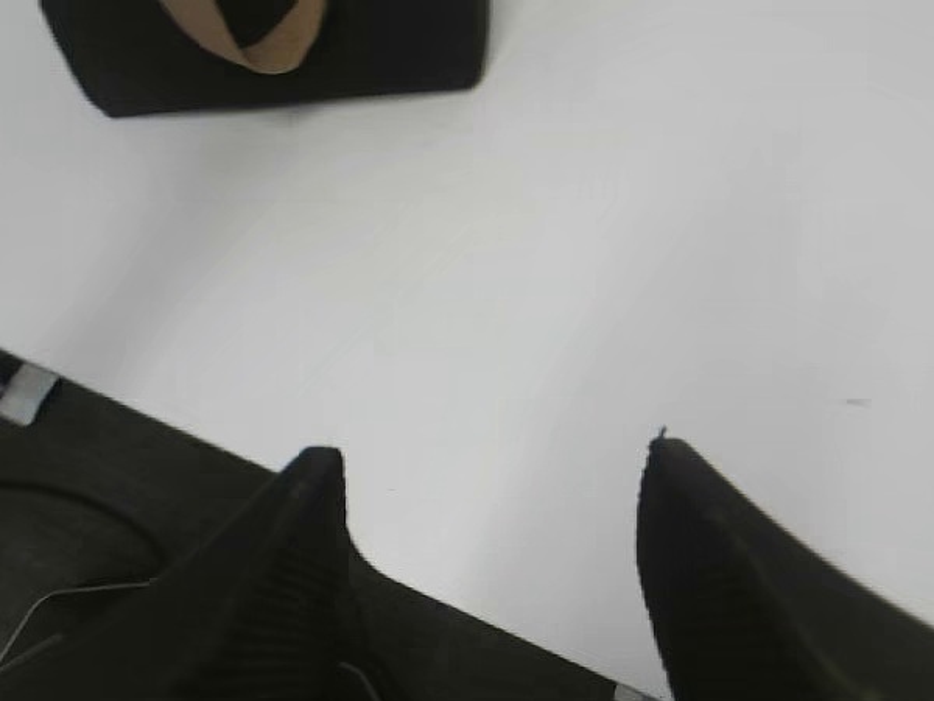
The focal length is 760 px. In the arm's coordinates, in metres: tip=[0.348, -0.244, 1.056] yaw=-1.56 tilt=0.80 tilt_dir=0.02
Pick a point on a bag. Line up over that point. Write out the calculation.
Bag: at (282, 53)
Spot straight below the gripper: (491, 601)
Error right in the image ≈ -0.116 m
Error up in the image ≈ 0.293 m
Image right, in the arm's axes = (cos(yaw), sin(yaw)) = (cos(-1.56), sin(-1.56)) = (0.011, -1.000)
Image up, in the arm's axes = (-sin(yaw), cos(yaw)) = (1.000, 0.011)
Move = error right × image right + error up × image up = -0.116 × (0.011, -1.000) + 0.293 × (1.000, 0.011) = (0.292, 0.119) m
Target = tip + move = (0.348, -0.244) + (0.292, 0.119) = (0.640, -0.125) m
Distance to move = √(0.292² + 0.119²) = 0.315 m
Lined up before the move (within 0.02 m)? 0.315 ≥ 0.02, so no
